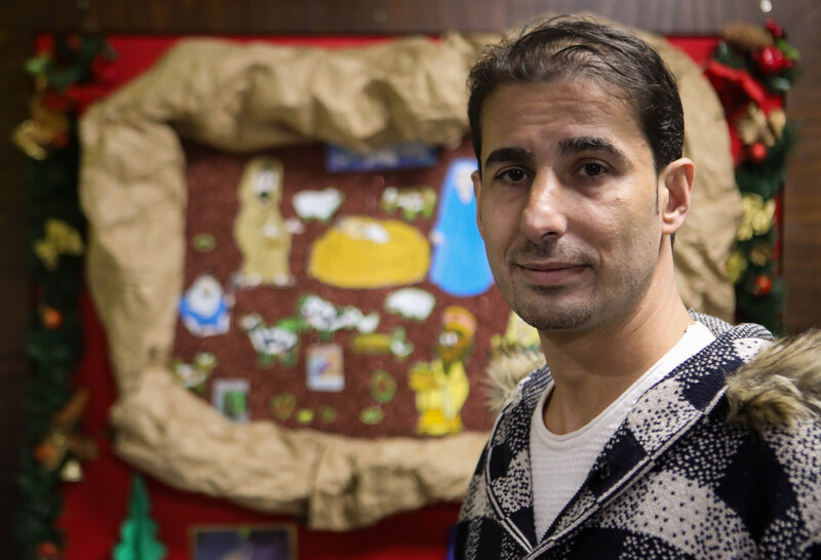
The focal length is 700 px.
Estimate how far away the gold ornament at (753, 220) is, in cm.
226.8
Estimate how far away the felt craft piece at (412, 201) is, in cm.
231.1
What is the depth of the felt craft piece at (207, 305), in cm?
232.0
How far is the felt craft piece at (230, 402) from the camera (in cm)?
230.5
